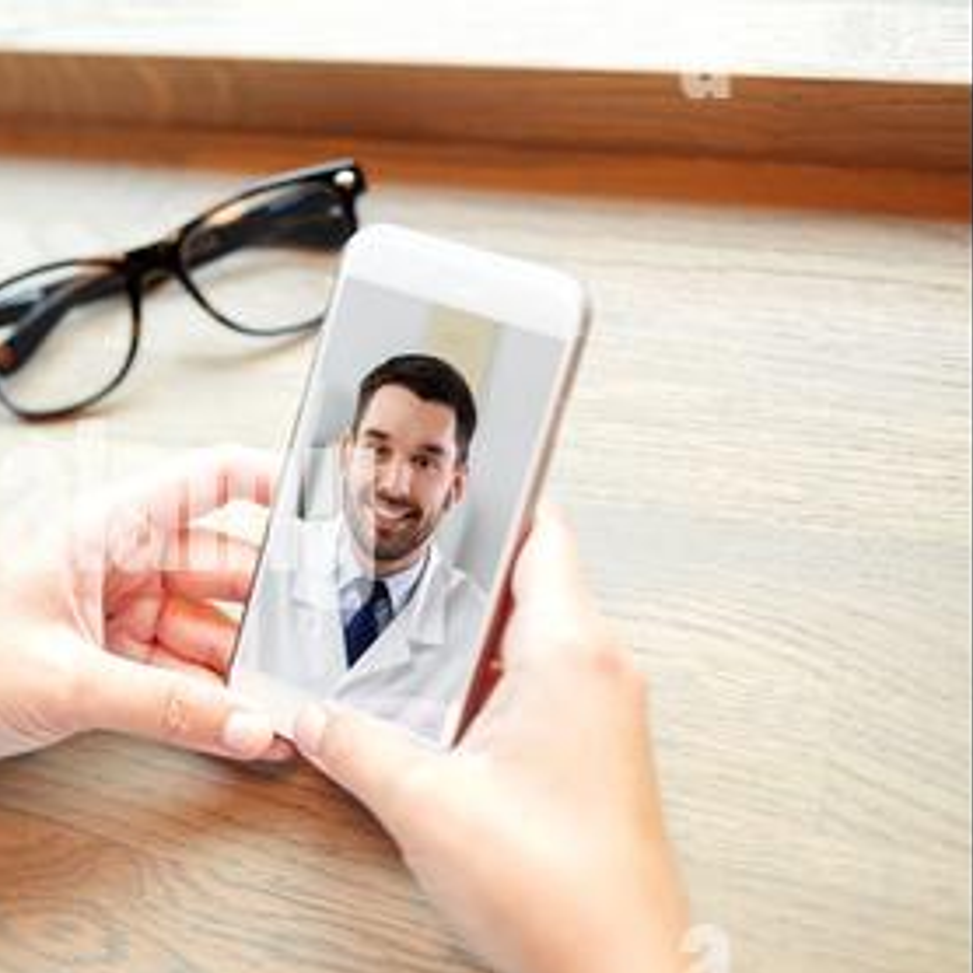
In this picture, how far from the camera is the smartphone? Give it in centimeters. No need to be exact. Digits only.
Answer: 60
Range to the black eyeglasses? Give it in centimeters. No need to be exact. Digits only.
Answer: 71
How much extra distance from the camera does the spot at pixel (211,106) have compared with the spot at pixel (257,673)? Give it in centimeters. No need to be exact. Digits only.
Answer: 10
Is the spot at pixel (803,827) at a shallower depth than the spot at pixel (530,204)?
Answer: yep
how far is it the black eyeglasses at (204,257) to the smartphone at (411,484)
Give it in centimeters. No need to be exact. Digits only.
Answer: 14
What's the length of the vector from the spot at pixel (211,106) to the spot at pixel (530,204)? Give it in centimeters. No need to be exact. Digits only.
Answer: 11
